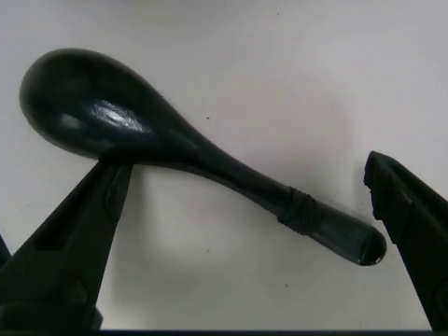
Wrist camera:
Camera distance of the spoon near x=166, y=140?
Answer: About 0.097 m from the camera.
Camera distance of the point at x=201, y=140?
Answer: About 0.101 m from the camera.
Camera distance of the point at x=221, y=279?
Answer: About 0.112 m from the camera.
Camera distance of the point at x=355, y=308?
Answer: About 0.119 m from the camera.
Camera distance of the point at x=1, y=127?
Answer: About 0.104 m from the camera.
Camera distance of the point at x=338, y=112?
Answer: About 0.117 m from the camera.
